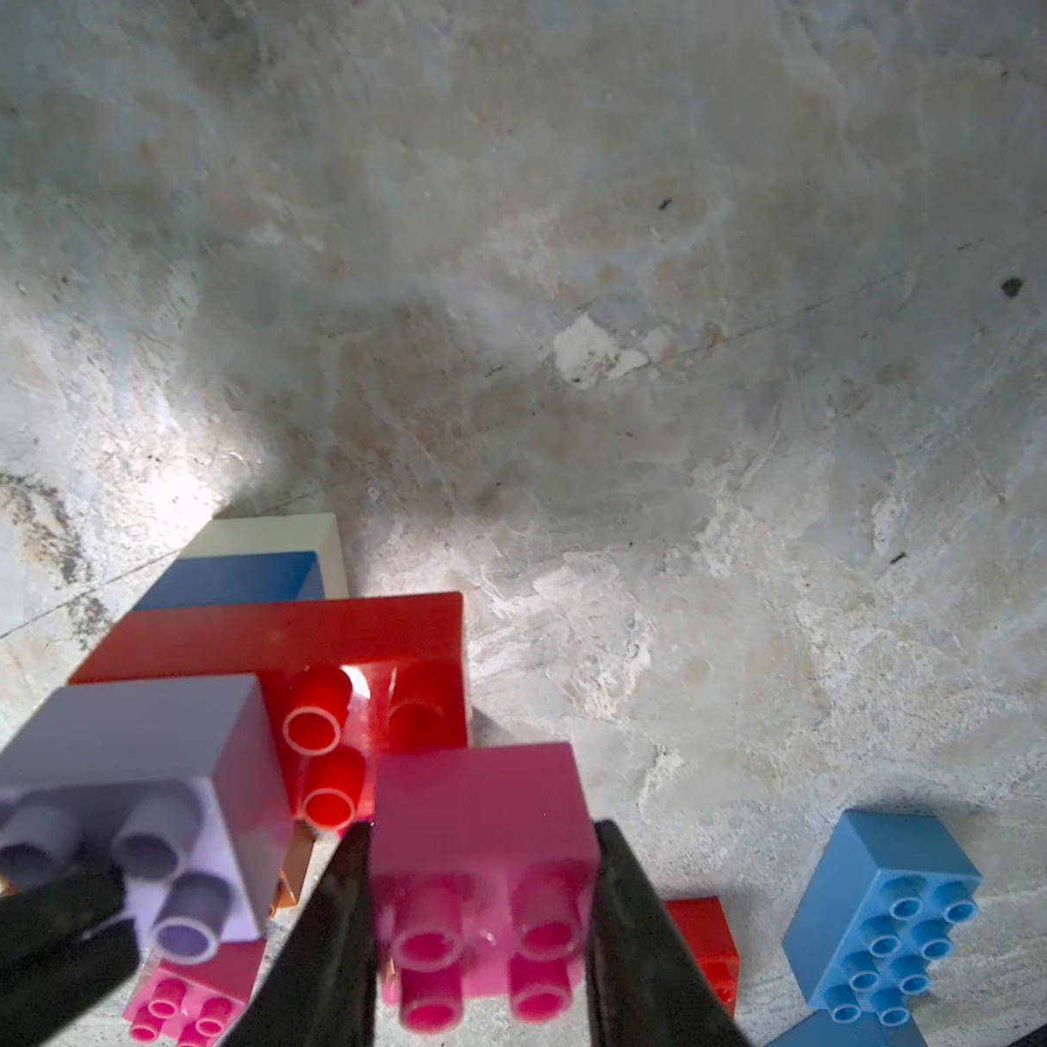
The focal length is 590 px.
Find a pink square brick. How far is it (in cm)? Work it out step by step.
Position in the image: (483, 845)
Endpoints: (374, 898), (595, 876)
Apparent size = sqrt((595 - 374)**2 + (898 - 876)**2) = 222 px
Physical size ~ 2.9 cm
Distance from the camera = focal length * physical size / apparent size = 590 * 2.9 / 222 = 7.7 cm
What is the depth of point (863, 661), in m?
0.163
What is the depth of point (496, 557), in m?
0.148
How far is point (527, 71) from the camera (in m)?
0.107
